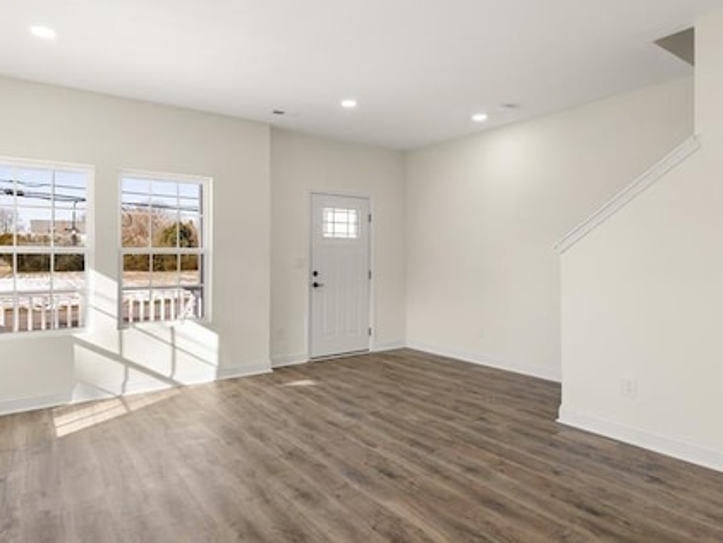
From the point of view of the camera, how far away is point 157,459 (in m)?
3.07

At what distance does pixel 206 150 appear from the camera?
4.95 m

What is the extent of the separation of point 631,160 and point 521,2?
7.78ft

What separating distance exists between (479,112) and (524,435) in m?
3.22

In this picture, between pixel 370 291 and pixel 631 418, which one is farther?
pixel 370 291

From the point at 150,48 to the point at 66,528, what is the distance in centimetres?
305

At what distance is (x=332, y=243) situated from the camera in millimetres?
6312

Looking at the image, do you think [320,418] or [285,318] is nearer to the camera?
[320,418]

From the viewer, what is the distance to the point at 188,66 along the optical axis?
12.2 ft

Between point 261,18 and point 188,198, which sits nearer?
point 261,18

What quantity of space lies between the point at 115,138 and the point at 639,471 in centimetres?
487

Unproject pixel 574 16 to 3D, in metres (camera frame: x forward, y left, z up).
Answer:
(3.09, -1.33, 1.61)

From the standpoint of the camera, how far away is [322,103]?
471cm

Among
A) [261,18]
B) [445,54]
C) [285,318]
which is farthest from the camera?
[285,318]

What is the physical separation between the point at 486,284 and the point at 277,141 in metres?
3.03

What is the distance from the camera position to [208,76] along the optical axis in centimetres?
394

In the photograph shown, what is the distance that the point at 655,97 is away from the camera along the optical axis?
14.5ft

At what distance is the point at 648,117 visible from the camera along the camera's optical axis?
4.46m

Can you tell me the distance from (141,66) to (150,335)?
2435mm

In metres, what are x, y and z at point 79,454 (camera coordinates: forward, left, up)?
(3.13, 1.86, -1.20)

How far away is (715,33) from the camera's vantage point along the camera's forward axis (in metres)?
3.09

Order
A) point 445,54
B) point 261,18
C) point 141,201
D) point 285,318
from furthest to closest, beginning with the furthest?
point 285,318
point 141,201
point 445,54
point 261,18

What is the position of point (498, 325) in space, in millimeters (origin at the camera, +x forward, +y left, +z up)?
(5724, -1585, -624)
